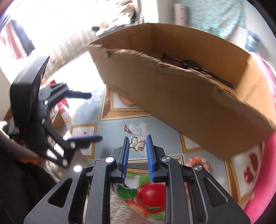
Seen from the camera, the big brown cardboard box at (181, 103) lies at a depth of 100 mm.
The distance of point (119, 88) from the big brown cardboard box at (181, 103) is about 121 mm.
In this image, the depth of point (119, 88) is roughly 186 mm.
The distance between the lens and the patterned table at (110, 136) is 169 mm.
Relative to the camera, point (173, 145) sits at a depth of 146 mm.
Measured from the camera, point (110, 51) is 115 mm away.
